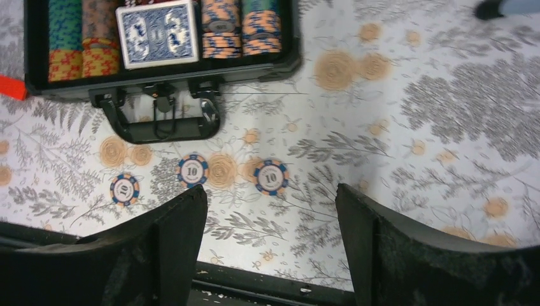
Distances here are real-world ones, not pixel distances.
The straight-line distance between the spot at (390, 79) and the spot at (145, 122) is 0.278 m.
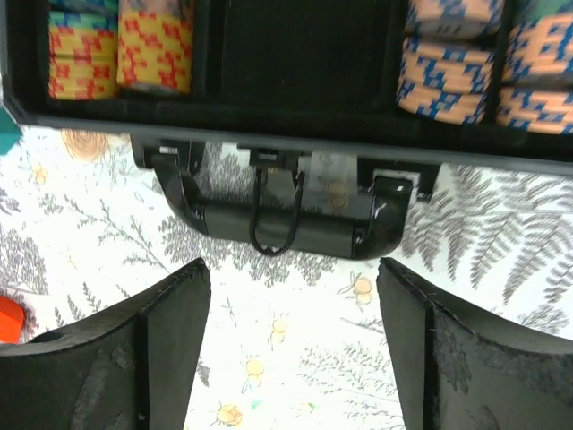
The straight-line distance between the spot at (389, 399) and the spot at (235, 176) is 0.168 m.
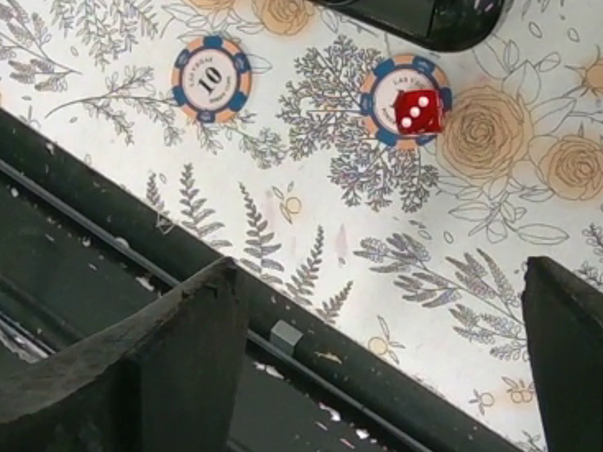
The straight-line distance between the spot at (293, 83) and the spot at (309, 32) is 0.024 m.
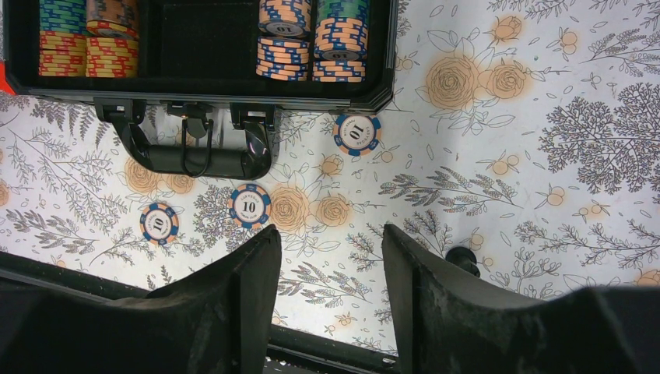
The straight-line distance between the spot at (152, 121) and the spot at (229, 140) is 0.080 m.
